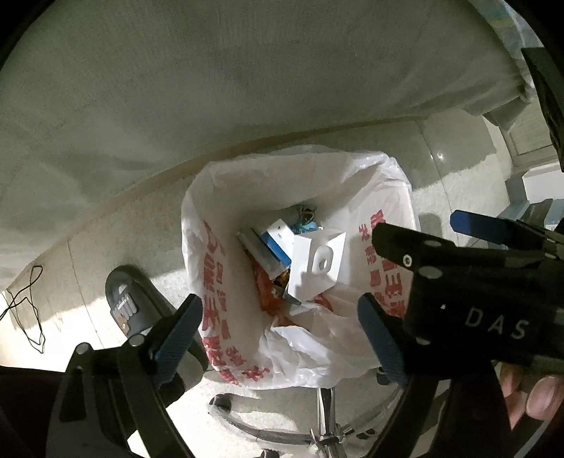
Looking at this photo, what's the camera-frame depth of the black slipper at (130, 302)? Close to 0.314 meters.
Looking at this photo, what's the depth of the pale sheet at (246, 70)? Close to 0.101 meters.
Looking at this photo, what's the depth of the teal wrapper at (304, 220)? Close to 0.364 meters.
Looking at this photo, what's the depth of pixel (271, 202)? Close to 0.282 meters.
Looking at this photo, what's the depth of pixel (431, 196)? Close to 0.443 meters.
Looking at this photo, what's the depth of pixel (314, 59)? Close to 0.103 meters.
